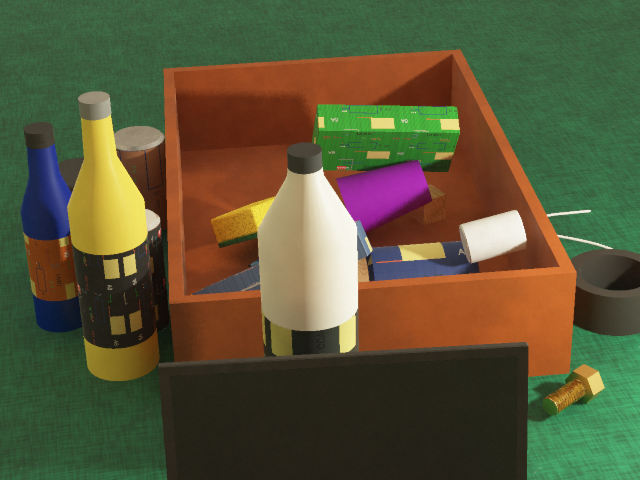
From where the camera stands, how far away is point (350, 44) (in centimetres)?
227.4

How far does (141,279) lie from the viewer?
142.6 cm

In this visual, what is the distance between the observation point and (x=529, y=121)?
1999mm

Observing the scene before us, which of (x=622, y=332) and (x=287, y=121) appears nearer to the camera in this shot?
(x=622, y=332)

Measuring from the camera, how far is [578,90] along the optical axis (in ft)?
6.854

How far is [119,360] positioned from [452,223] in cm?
48.5

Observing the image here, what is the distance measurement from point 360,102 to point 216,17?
1.823 feet

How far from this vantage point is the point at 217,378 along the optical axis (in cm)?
115.1

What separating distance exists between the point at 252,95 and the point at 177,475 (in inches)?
32.52

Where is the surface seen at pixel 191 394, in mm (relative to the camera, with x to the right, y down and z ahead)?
(-104, 125, 1155)

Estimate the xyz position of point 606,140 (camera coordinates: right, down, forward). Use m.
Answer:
(0.391, -0.136, 1.938)

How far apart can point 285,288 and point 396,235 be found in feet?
1.621

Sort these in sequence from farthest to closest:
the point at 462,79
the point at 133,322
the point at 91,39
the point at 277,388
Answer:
the point at 91,39 > the point at 462,79 > the point at 133,322 > the point at 277,388

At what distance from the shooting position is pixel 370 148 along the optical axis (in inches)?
66.23

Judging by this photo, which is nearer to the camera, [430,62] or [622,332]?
[622,332]

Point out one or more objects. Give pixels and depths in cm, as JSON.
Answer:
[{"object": "bottle", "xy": [111, 254], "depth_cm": 139.4}]

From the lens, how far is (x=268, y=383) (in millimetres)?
1155

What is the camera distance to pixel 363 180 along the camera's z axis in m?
1.677
